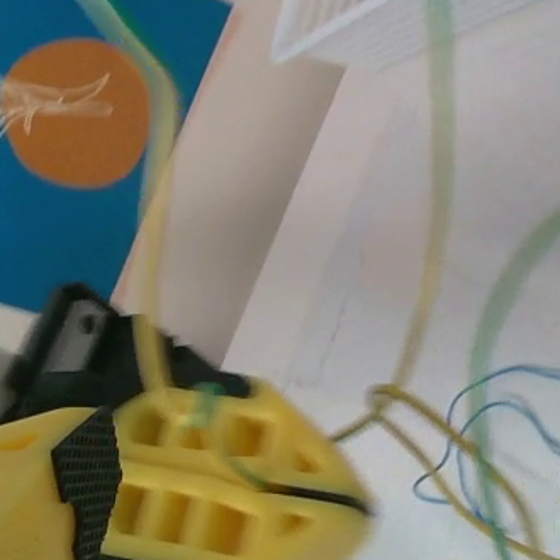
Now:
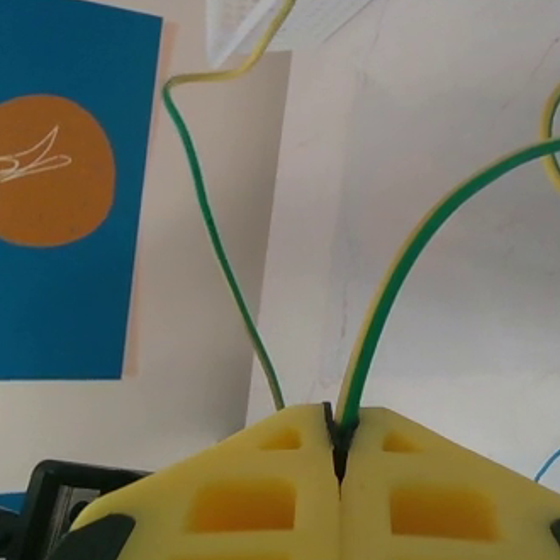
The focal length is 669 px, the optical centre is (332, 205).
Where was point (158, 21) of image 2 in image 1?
[229, 6]
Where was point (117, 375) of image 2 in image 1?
hidden
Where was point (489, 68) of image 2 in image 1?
[542, 128]
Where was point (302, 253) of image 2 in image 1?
[308, 257]
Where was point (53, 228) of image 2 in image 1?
[76, 169]
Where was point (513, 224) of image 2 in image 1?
[530, 272]
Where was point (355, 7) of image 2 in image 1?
[423, 43]
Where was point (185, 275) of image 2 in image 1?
[185, 250]
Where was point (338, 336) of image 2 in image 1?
[325, 341]
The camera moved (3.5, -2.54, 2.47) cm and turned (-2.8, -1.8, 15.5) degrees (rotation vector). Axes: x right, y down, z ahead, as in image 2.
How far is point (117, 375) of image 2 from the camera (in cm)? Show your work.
Match in image 1: hidden, so can't triangulate
Depth ≈ 74.9 cm
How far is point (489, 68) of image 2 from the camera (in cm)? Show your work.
Match in image 1: (542, 128)
Lens distortion: small
Corrected for the turn = (542, 128) rotated by (2.8, 1.8, -15.5) degrees = (534, 37)
Shift in x = 534 - 489 = 45 px
Pixels from centre = 534 - 332 = 202 px
Depth = (focal length × move right - pixels from centre × move ahead) / shift = (669 × 3.5 - 202 × 2.47) / 45 = (2341.5 - 498.94) / 45 = 1842.56 / 45 = 40.9 cm
